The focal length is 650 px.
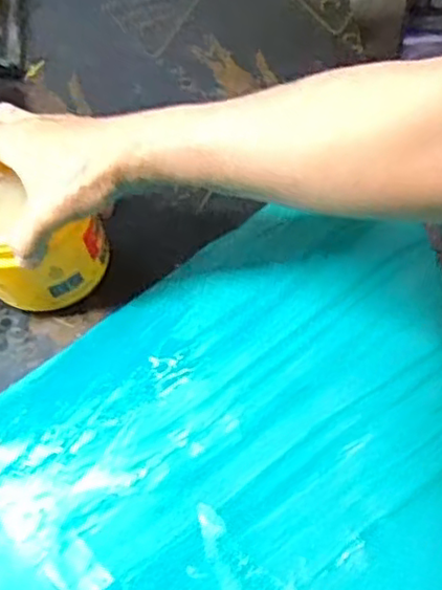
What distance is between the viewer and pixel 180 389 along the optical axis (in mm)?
482

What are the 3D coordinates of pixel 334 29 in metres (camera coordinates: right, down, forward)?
(0.108, -0.234, 0.645)

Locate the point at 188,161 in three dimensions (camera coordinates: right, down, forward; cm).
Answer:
(-1.7, -7.2, 40.2)

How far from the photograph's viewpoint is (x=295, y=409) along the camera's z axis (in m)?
0.46

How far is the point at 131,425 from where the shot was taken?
0.47 meters

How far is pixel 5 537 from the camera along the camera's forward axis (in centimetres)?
44.3

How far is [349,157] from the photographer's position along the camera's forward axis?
0.36 meters

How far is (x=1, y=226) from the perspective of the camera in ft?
1.62

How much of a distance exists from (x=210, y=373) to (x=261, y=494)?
9.8cm

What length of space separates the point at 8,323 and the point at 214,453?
19.4 cm

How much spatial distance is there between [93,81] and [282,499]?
0.41 metres

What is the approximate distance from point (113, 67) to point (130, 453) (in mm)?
365

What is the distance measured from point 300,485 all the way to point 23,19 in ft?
1.67

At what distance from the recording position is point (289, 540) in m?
0.42

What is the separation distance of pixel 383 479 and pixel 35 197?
0.959 feet

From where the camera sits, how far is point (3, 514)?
17.73 inches

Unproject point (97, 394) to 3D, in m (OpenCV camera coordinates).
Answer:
(-0.089, 0.077, 0.487)

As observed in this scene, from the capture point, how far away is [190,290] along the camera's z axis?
51.8 centimetres
